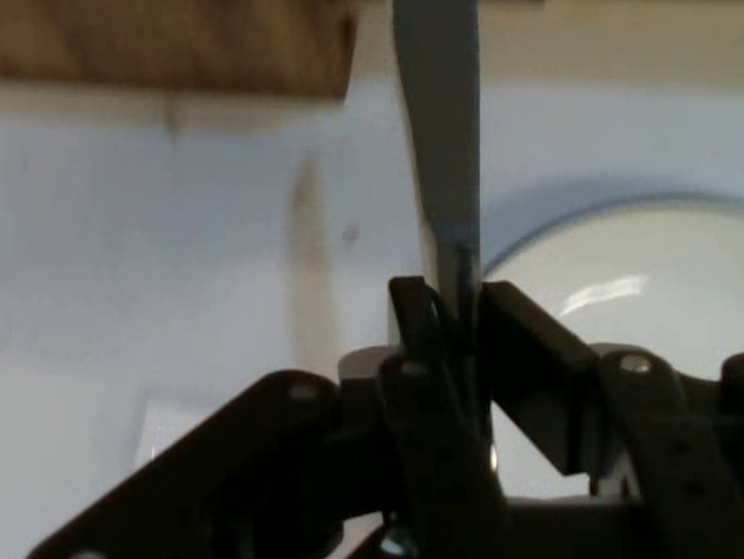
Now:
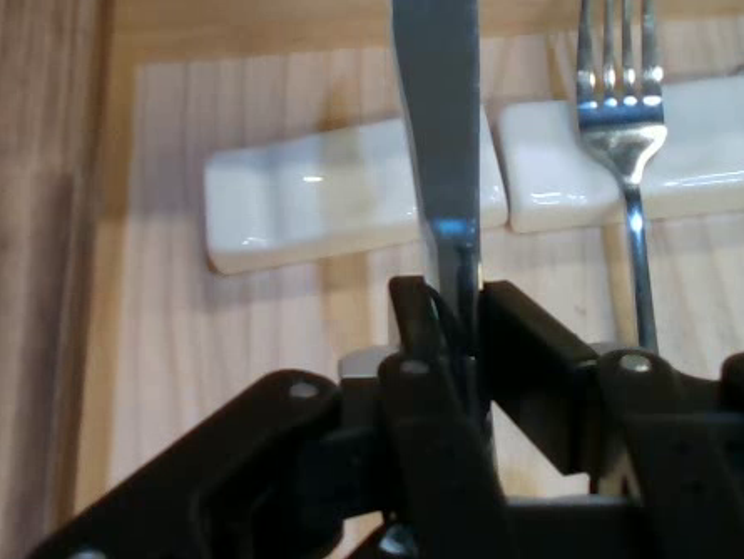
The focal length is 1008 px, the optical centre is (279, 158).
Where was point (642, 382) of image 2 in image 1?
on the gripper
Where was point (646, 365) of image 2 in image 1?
on the gripper
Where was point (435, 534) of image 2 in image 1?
on the gripper
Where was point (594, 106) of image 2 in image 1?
out of view
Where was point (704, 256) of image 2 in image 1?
out of view
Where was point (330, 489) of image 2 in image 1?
moved
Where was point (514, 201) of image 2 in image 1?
out of view
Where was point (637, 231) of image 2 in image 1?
out of view
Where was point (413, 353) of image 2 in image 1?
on the gripper
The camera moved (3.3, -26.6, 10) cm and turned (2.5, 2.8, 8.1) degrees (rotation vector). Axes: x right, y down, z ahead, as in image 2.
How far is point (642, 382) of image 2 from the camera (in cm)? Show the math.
Match in image 1: it moves with the camera, so can't triangulate
Estimated depth ≈ 12.8 cm
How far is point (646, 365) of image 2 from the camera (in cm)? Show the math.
Match in image 1: it moves with the camera, so can't triangulate
Estimated depth ≈ 13.4 cm
